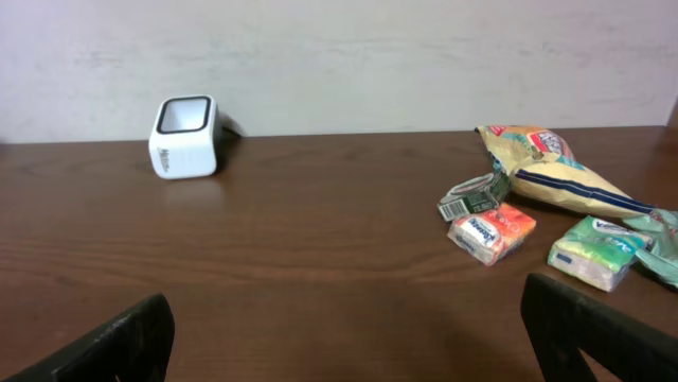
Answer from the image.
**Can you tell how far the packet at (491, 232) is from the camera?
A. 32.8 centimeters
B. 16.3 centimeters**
A

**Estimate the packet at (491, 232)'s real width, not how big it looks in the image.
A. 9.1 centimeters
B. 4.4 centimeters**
B

